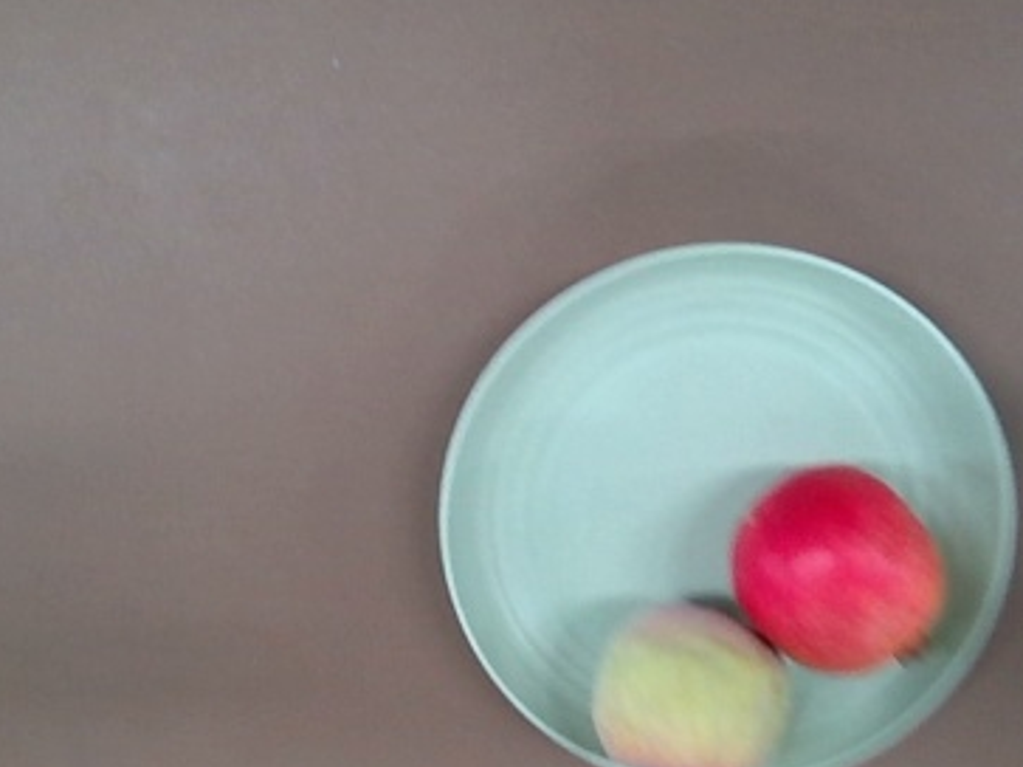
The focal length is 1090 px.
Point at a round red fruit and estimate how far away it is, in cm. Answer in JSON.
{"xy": [835, 568], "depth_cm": 38.7}
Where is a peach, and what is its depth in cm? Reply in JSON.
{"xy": [691, 695], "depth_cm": 40.1}
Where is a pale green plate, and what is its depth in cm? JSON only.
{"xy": [638, 415], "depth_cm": 44.7}
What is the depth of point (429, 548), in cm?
47.4
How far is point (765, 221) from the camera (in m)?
0.43
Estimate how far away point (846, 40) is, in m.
0.41
